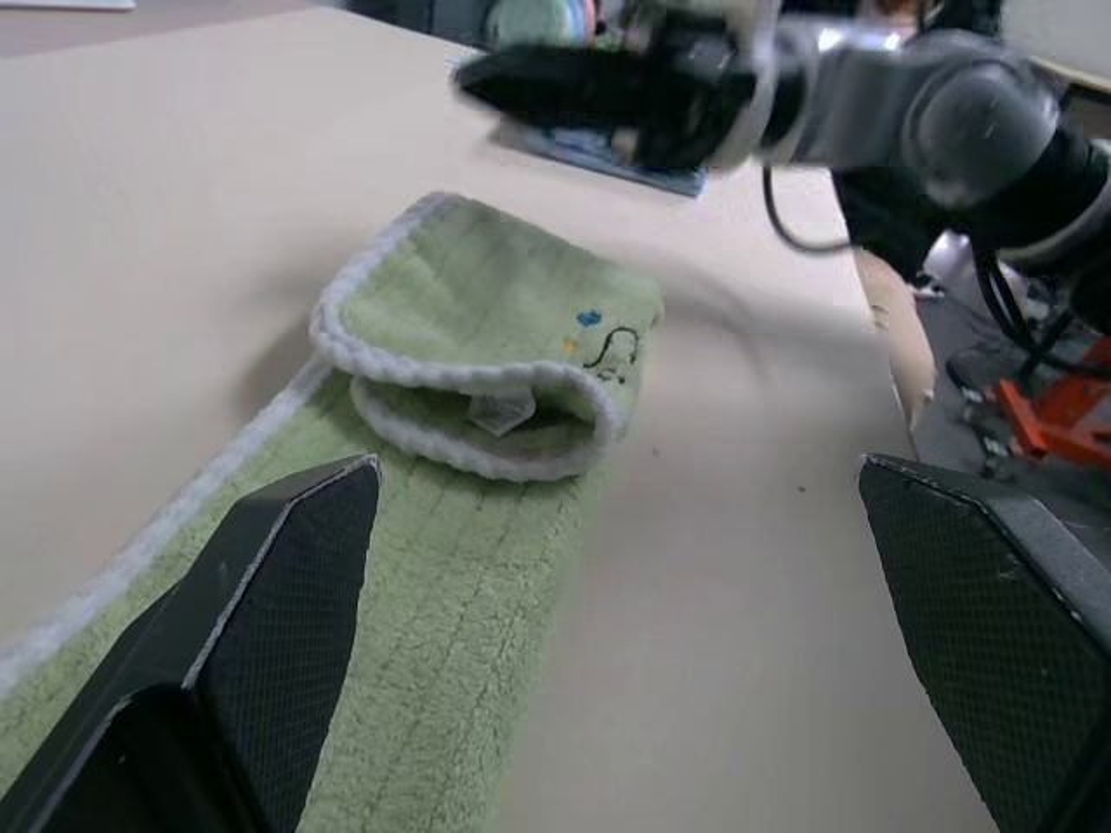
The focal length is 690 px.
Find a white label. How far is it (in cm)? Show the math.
Position in the image: (504, 412)
Edge pixels: (469, 419), (534, 408)
Size in pixels = √((534 − 469)² + (419 − 408)²) = 66 px
Actual size ≈ 2.2 cm
Distance = focal length × actual size / size in pixels = 690 × 2.2 / 66 = 23.0 cm
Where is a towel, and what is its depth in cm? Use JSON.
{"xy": [479, 342], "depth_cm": 25.5}
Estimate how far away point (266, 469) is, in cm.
20.5
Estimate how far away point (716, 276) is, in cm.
41.6
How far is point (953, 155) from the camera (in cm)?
30.0
